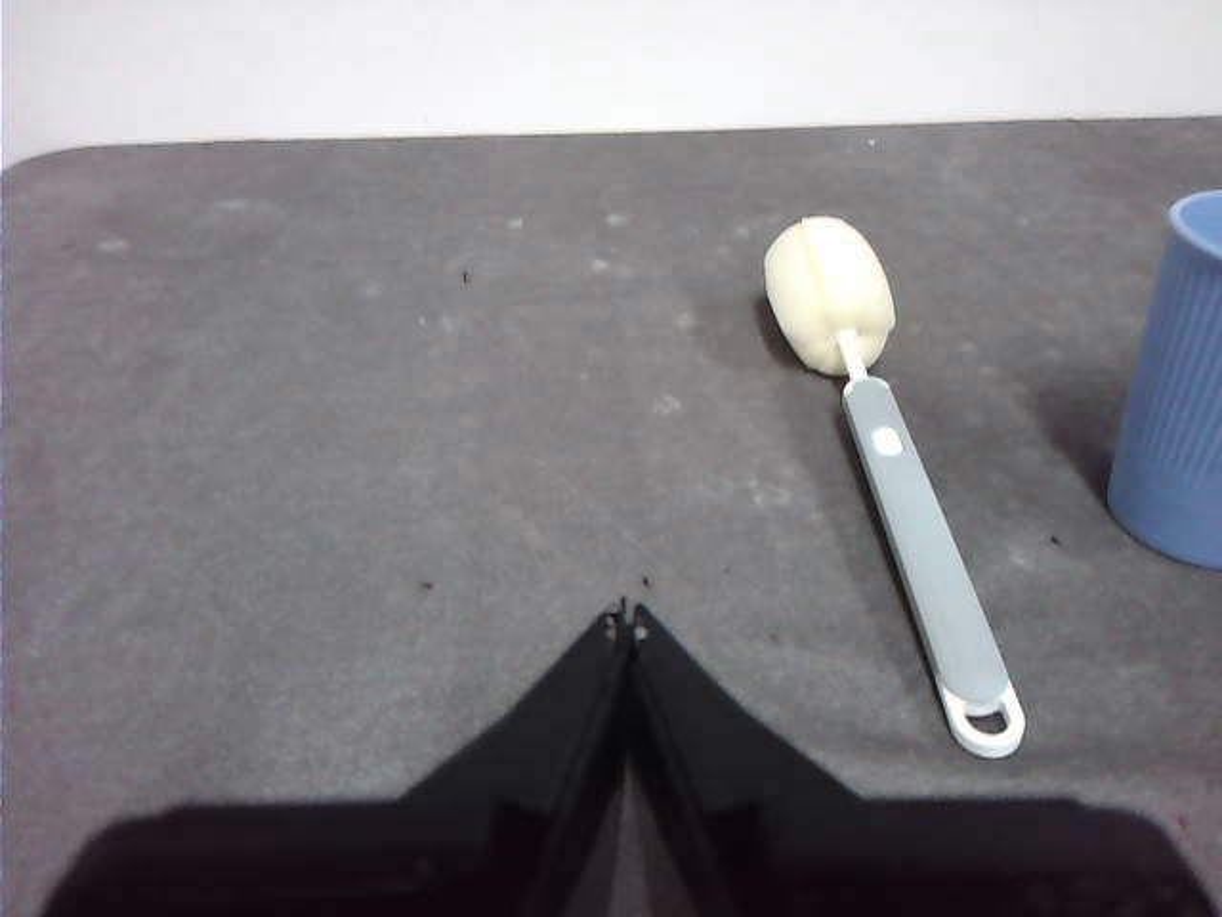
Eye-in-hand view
Question: Could you estimate how far the handle near <961, 648> is from the camera?
Answer: about 25.1 centimetres

Question: For my lab report, what is the width of the handle near <961, 648>?
Answer: about 1.9 centimetres

Question: how far is the cup near <1165, 488> from the handle near <961, 648> in real life
Answer: about 10.3 centimetres

Question: How far away does the cup near <1165, 488> sit from the point where this was shot?
Answer: about 29.1 centimetres

